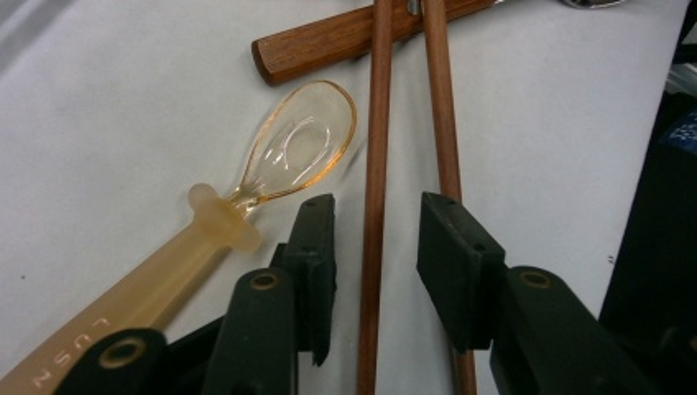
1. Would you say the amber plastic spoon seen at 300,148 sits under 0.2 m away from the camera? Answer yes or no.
yes
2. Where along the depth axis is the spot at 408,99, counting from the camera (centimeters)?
Its depth is about 13.9 cm.
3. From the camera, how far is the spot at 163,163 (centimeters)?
It's 11.9 cm away.
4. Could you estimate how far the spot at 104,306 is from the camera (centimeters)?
Somewhere near 9.9 cm.
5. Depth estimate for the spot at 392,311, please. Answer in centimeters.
11.9 cm from the camera.
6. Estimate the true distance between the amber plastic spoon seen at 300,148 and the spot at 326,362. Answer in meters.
0.072 m or so.
